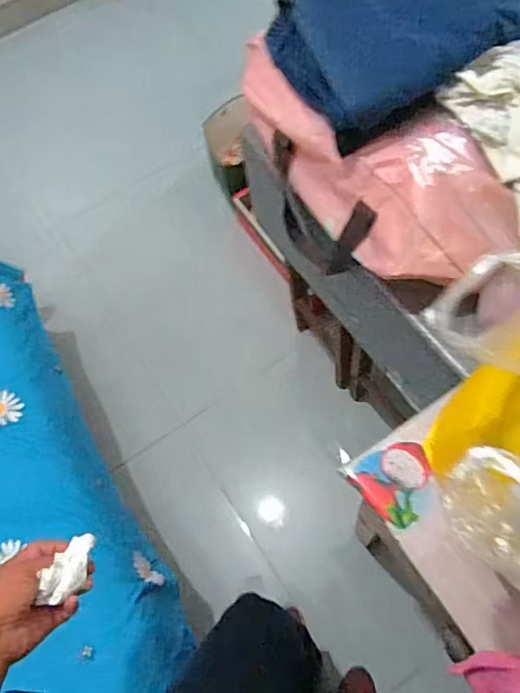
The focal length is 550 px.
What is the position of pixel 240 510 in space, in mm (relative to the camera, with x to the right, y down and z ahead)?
(-57, 507, 1664)

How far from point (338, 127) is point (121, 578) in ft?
2.643

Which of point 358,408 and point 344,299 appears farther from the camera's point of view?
point 358,408

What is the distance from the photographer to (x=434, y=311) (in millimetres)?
334

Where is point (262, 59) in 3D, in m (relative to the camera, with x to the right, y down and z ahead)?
(0.005, -0.421, 0.822)

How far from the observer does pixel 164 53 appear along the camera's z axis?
7.193ft

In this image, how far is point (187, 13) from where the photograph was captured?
2.141 meters

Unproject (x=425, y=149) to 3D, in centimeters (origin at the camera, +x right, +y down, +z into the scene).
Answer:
(20.2, -23.8, 66.2)

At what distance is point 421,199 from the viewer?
2.155 feet

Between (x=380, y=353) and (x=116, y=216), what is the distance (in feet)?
5.183

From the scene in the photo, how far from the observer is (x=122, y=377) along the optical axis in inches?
87.58

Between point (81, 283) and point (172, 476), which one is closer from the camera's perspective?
point (172, 476)

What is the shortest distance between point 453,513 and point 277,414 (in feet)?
4.730

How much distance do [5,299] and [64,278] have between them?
1087 mm

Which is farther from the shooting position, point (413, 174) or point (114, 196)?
point (114, 196)

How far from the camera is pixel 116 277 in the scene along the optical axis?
2282mm

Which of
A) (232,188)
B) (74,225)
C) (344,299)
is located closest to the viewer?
(344,299)

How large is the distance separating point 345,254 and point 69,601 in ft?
1.793

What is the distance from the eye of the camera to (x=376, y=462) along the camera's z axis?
0.587 metres

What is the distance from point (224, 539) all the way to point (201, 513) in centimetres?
10.8

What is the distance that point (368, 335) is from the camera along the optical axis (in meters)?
0.985

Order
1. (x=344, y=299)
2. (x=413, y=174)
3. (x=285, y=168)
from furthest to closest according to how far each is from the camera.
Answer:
(x=344, y=299) → (x=285, y=168) → (x=413, y=174)

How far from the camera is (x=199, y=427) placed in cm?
165.1
